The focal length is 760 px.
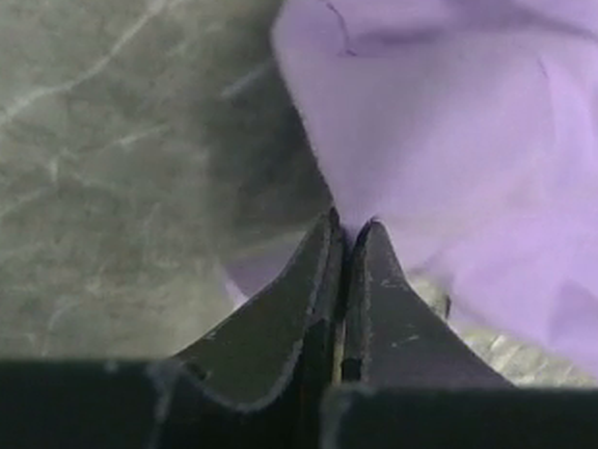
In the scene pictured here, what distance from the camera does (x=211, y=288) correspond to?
343 millimetres

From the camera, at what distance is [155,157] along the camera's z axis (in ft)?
1.014

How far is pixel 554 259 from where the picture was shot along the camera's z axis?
1.270 feet

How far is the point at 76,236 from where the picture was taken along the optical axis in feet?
1.013

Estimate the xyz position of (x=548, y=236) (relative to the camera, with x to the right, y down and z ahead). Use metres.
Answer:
(0.128, 0.006, 0.378)

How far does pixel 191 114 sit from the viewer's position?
1.009 feet

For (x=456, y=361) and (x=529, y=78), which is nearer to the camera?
(x=456, y=361)

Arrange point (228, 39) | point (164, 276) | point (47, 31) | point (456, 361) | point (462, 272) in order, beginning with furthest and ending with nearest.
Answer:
point (462, 272) → point (164, 276) → point (228, 39) → point (47, 31) → point (456, 361)

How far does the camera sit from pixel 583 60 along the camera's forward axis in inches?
13.24

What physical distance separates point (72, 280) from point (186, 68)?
0.096 m

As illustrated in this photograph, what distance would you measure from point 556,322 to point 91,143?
257 millimetres

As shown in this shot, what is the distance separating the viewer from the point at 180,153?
0.312 meters

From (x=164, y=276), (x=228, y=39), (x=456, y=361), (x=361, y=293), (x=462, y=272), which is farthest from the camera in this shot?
(x=462, y=272)

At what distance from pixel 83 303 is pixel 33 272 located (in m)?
0.024

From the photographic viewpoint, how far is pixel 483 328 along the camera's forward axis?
42.2cm

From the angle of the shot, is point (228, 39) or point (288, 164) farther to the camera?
point (288, 164)

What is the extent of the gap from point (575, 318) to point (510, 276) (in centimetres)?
5.6

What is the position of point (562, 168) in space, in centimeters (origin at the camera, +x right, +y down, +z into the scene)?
(12.8, -2.7, 35.5)

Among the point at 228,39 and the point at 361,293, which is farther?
the point at 228,39

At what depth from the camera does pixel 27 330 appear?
0.317 meters

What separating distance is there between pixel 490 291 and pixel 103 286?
18.7cm

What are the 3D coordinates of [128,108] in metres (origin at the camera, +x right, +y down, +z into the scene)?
(-0.065, -0.045, 0.297)

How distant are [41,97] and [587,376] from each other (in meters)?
0.363
